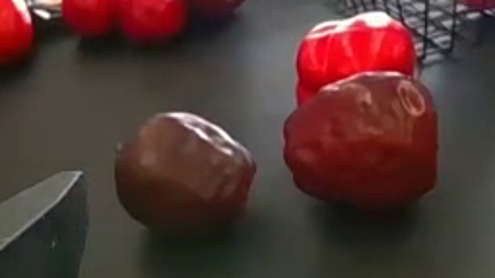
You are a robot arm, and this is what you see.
Depth reading at the maroon fruit? Reply in plain English.
34.3cm.
Could you tell me the width of the maroon fruit? Reply in plain English.
About 7.7cm.
